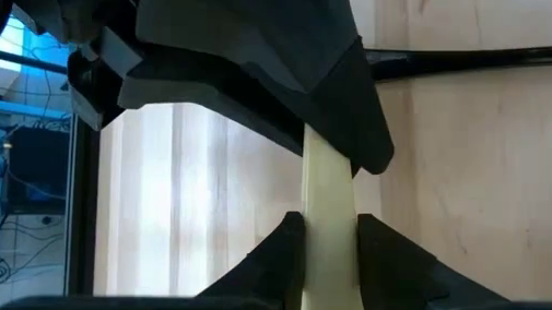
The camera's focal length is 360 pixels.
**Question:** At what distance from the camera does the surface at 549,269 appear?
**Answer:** 94 mm.

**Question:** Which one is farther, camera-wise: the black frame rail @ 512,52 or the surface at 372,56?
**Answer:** The surface at 372,56.

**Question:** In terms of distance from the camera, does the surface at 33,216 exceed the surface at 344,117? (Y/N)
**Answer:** Y.

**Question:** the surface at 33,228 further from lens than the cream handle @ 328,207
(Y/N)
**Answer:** Y.

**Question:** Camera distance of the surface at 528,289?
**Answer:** 97 mm.

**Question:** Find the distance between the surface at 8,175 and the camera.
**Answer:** 1993 mm.

